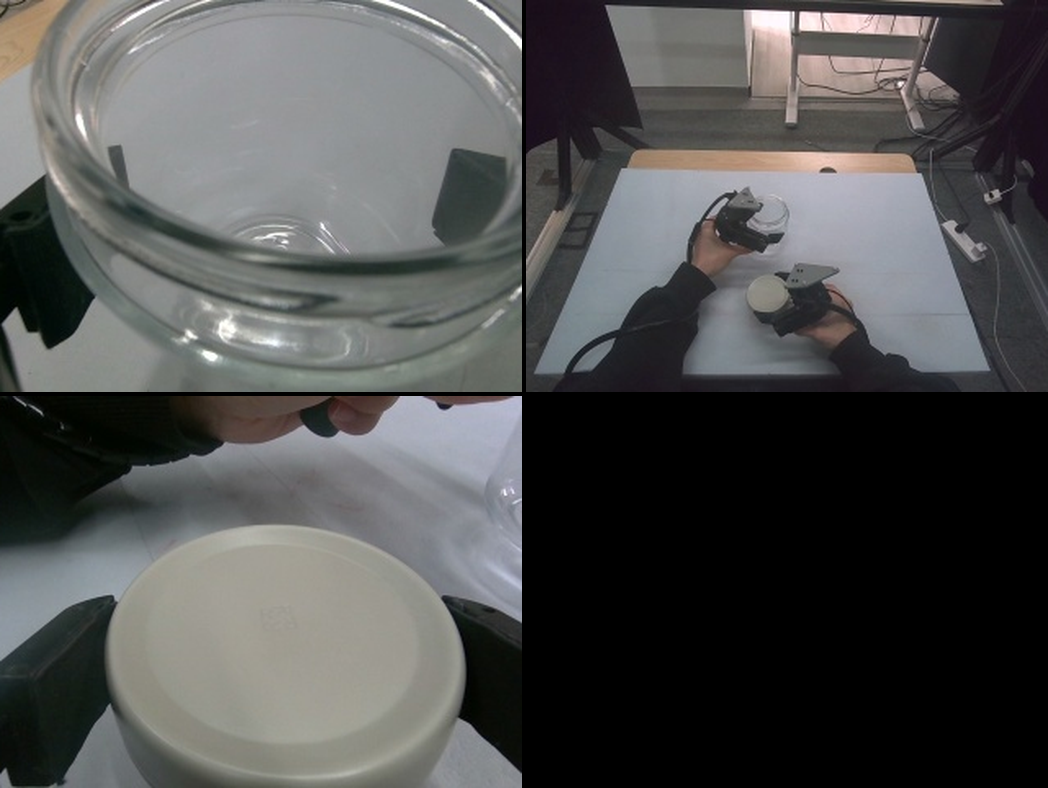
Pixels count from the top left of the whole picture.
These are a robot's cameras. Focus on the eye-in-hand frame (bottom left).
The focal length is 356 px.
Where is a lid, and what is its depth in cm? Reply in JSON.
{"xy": [286, 648], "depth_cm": 7.3}
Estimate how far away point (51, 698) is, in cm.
6.2
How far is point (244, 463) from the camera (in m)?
0.24
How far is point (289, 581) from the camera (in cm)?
8.6
